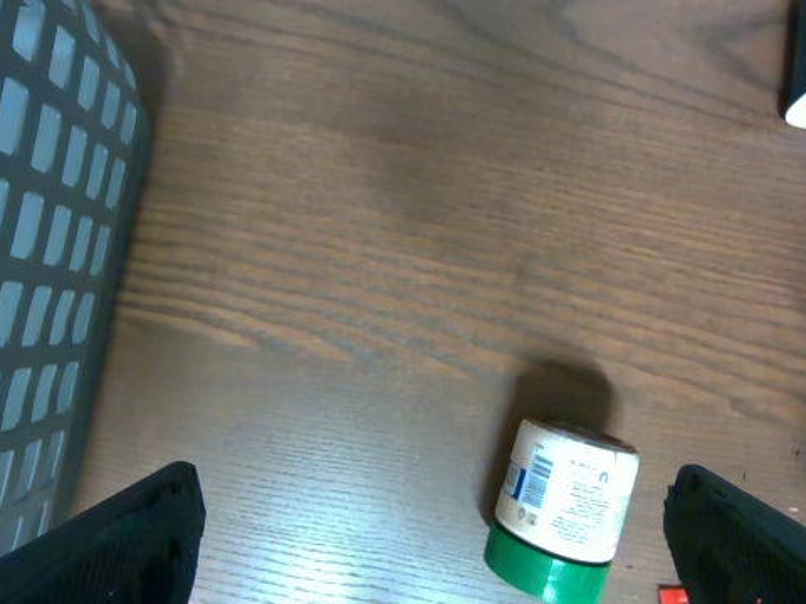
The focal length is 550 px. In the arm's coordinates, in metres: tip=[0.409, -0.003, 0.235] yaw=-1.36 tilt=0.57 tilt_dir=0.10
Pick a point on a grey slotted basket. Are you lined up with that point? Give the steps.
Grey slotted basket: pixel (20, 128)
Where the gripper would land: (401, 399)
Gap right in the picture: about -0.146 m
Gap up in the picture: about 0.109 m
Picture right, in the arm's axes = (cos(yaw), sin(yaw)) = (cos(-1.36), sin(-1.36)) = (0.209, -0.978)
Picture up, in the arm's axes = (-sin(yaw), cos(yaw)) = (0.978, 0.209)
Move = gap right * picture right + gap up * picture up = -0.146 * (0.209, -0.978) + 0.109 * (0.978, 0.209) = (0.076, 0.166) m
New position = tip + move = (0.409, -0.003) + (0.076, 0.166) = (0.485, 0.163) m
Distance to move = sqrt(0.076^2 + 0.166^2) = 0.183 m
Lined up (within 0.02 m)? 0.183 >= 0.02, so no
